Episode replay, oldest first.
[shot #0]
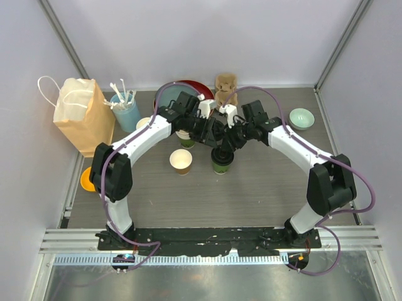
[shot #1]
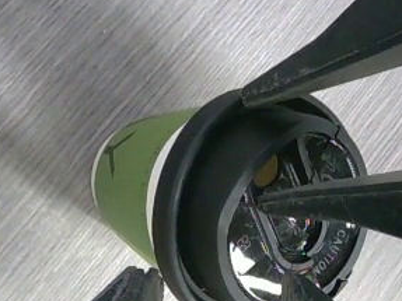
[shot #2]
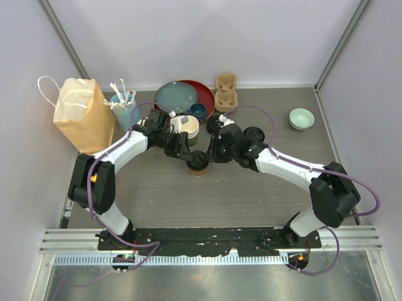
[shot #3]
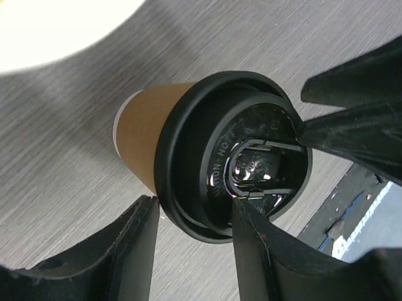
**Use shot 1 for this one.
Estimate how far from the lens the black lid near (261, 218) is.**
171 millimetres

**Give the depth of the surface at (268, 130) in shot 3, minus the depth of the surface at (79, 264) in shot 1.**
-121 millimetres

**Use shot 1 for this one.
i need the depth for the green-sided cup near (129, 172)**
215 millimetres

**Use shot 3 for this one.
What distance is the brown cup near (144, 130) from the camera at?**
164 millimetres

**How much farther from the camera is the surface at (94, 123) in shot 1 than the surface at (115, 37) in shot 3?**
72 millimetres

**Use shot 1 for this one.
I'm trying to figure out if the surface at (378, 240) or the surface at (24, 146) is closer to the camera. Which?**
the surface at (24, 146)

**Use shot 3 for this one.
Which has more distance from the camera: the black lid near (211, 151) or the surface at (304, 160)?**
the surface at (304, 160)

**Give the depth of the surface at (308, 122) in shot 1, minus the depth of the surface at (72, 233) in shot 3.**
-39 millimetres

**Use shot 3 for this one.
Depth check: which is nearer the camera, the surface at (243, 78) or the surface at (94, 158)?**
the surface at (243, 78)

